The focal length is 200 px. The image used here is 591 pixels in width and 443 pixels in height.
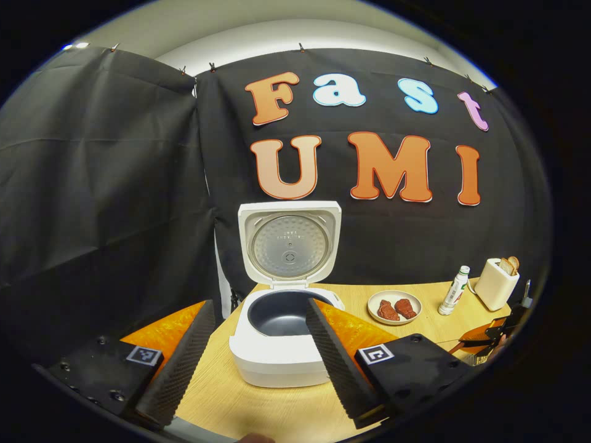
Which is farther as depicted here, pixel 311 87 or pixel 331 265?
pixel 311 87

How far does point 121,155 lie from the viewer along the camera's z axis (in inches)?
17.36

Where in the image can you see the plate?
(394,308)

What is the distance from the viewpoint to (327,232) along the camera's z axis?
0.46m

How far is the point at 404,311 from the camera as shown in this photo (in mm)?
492

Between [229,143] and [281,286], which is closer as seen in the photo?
[281,286]

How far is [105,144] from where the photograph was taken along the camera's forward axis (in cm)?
36.7

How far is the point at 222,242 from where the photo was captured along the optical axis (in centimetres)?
102.1

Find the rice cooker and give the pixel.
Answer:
(282, 351)

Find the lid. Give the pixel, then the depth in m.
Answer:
[289, 245], 0.470 m

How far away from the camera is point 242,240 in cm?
45.0

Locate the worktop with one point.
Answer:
(257,412)

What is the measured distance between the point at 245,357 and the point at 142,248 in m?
0.60

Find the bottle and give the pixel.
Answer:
[453, 290]

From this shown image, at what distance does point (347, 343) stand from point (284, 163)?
2.746 feet

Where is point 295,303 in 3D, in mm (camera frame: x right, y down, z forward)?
(8, 259, 508)

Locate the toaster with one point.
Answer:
(495,285)

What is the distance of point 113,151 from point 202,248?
681 millimetres

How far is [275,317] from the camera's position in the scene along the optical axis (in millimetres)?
509

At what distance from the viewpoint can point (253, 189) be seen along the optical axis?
94.0 centimetres

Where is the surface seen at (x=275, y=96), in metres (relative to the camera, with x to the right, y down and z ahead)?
(-0.061, -0.684, 0.769)

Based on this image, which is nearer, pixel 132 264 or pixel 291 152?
pixel 132 264

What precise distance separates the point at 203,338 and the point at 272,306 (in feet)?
1.43
